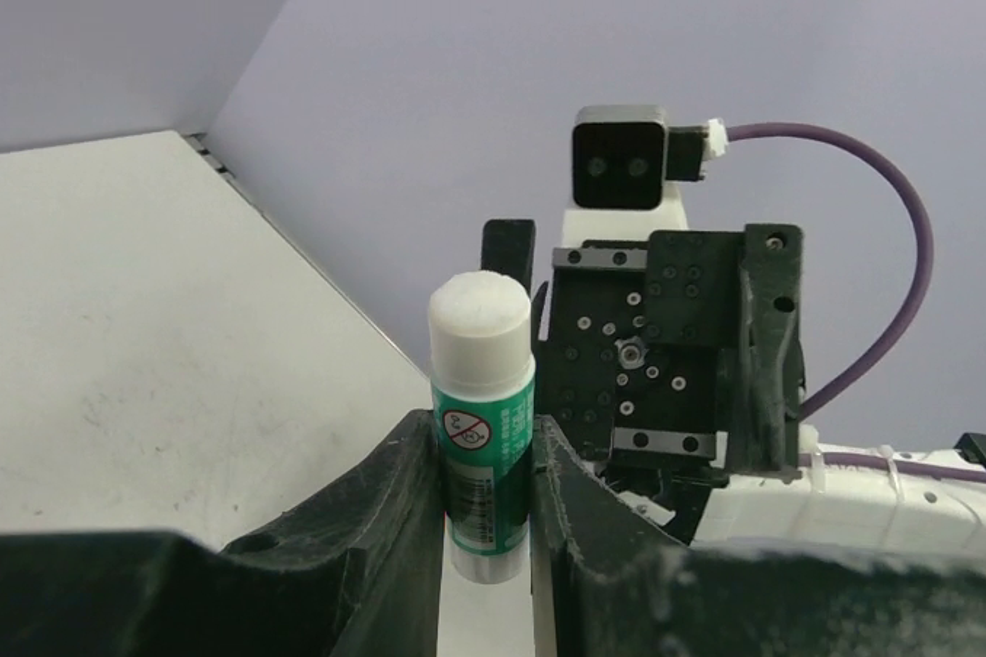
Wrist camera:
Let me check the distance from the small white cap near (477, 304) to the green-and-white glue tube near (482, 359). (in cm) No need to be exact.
approximately 1 cm

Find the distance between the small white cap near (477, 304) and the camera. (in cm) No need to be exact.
approximately 10 cm

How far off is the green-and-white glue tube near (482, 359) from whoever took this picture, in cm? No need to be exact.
approximately 11 cm

